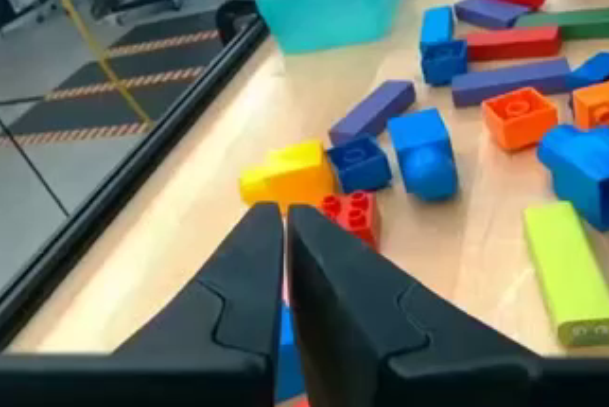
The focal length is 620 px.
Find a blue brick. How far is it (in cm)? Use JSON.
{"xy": [417, 131], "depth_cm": 36.0}
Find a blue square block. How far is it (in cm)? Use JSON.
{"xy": [358, 159], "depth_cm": 37.3}
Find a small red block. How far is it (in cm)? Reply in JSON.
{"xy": [517, 42], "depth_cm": 45.4}
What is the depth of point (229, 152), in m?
0.49
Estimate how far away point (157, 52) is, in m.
3.72
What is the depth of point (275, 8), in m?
0.60
